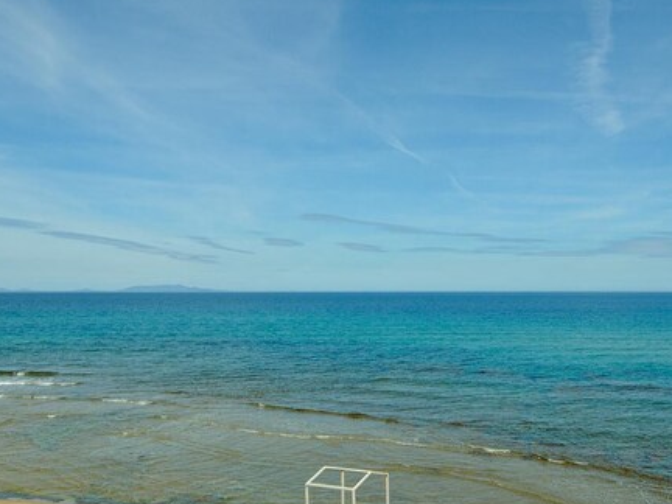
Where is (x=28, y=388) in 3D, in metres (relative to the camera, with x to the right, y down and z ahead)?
(-26.85, 12.56, 65.84)

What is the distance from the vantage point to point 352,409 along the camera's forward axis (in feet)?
178

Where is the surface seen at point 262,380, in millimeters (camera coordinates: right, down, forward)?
(-6794, 12877, 70447)

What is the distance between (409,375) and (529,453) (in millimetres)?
32922

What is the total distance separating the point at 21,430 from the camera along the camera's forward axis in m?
48.3

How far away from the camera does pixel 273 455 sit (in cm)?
4139

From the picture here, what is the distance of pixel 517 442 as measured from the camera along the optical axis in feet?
139

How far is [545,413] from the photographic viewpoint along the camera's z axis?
169ft

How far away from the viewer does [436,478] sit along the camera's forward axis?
3593 centimetres

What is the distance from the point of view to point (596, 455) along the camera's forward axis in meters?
39.3

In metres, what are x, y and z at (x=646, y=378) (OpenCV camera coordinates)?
(29.52, 12.35, 66.74)

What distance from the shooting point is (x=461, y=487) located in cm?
3436

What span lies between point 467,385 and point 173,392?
85.9ft

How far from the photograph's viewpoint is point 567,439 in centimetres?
4308
